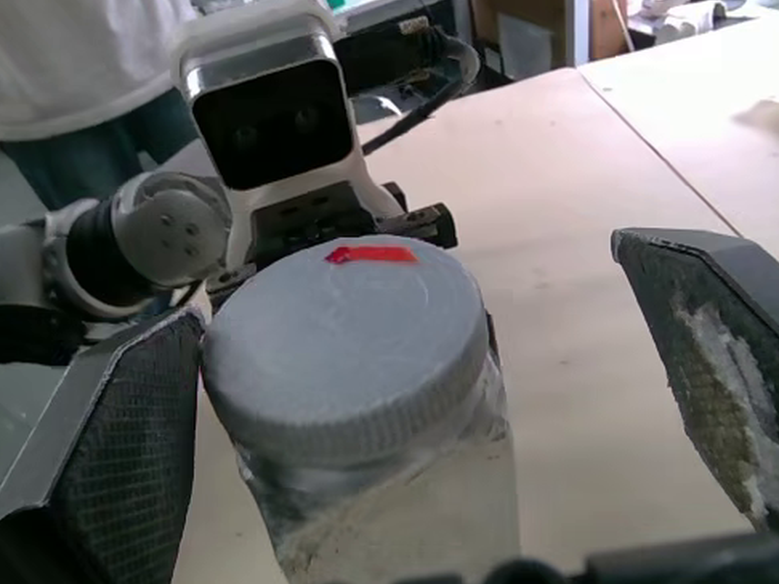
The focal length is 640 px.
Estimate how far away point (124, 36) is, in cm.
95.6
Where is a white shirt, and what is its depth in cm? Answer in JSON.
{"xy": [55, 31], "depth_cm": 92.7}
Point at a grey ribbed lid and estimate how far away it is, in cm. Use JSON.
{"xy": [332, 363], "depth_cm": 8.7}
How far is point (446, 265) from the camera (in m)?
0.108
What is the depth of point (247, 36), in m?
0.172
